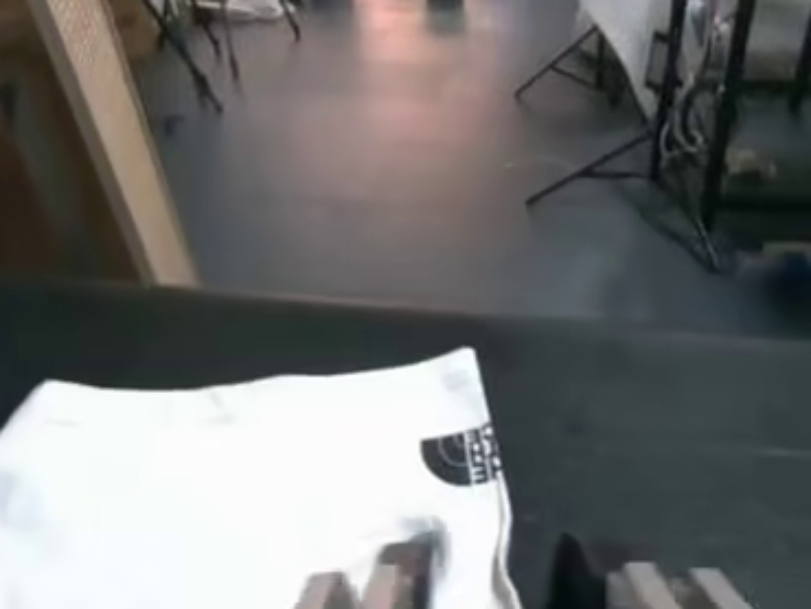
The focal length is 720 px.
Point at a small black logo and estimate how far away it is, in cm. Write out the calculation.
Location: (463, 454)
Opposite edges: (428, 467), (499, 450)
Apparent size = sqrt((499 - 428)**2 + (467 - 450)**2) = 73 px
Real size ~ 2.6 cm
Distance = focal length * real size / apparent size = 720 * 2.6 / 73 = 25.6 cm
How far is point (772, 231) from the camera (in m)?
1.975
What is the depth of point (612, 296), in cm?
178.4
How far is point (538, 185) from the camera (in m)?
2.312
